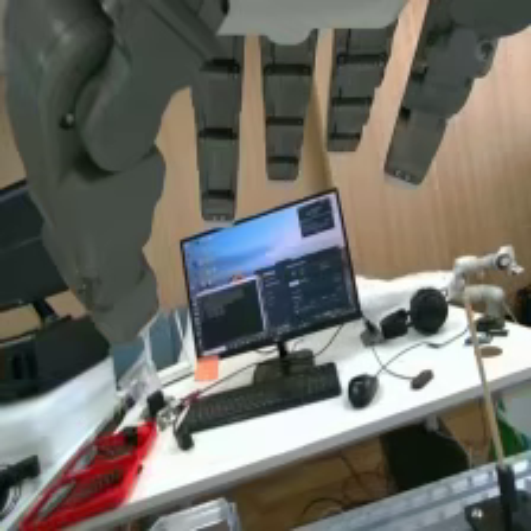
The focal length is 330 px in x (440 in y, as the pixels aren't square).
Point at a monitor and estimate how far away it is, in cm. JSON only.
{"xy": [278, 276], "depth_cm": 103.7}
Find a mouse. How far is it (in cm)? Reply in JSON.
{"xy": [361, 389], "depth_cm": 73.2}
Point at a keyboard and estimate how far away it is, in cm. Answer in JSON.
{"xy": [316, 385], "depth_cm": 85.0}
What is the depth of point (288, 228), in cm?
104.3
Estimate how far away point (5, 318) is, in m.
2.50
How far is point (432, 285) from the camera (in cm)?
110.2
